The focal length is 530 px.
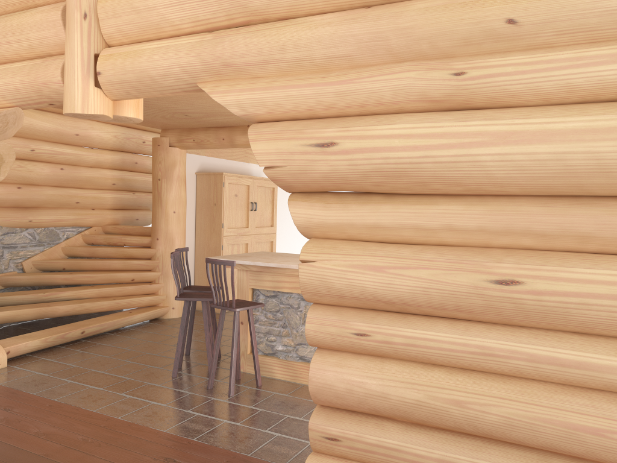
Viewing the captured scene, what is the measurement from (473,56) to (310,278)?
1.72 metres

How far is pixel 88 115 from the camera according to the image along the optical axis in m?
4.68

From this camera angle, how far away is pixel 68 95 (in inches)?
180

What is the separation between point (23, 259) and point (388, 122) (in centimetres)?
672

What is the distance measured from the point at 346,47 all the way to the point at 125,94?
211cm

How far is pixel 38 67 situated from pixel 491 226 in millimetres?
4233

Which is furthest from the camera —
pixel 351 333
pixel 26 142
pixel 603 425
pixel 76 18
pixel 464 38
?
pixel 26 142

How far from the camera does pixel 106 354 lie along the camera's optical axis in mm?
6464

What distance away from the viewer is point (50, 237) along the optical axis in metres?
8.33

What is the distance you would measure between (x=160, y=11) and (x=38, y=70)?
4.84 feet

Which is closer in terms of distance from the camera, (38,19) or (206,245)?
(38,19)

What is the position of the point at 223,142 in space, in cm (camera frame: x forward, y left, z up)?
(808, 129, 134)

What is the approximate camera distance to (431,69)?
3276 mm

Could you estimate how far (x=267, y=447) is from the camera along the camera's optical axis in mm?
4093

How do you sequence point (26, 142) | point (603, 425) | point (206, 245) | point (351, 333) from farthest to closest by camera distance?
point (206, 245)
point (26, 142)
point (351, 333)
point (603, 425)

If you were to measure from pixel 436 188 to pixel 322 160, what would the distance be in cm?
76

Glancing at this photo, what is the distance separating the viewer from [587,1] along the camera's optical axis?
2822 millimetres

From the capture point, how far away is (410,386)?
3.31m

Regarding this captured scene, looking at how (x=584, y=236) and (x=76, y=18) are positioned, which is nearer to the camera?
(x=584, y=236)

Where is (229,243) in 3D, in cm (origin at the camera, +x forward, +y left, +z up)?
(930, 137, -22)

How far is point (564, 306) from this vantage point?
2.89 m

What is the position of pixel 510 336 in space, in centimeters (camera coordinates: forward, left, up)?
(309, -117, -60)

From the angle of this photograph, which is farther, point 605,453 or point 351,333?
point 351,333
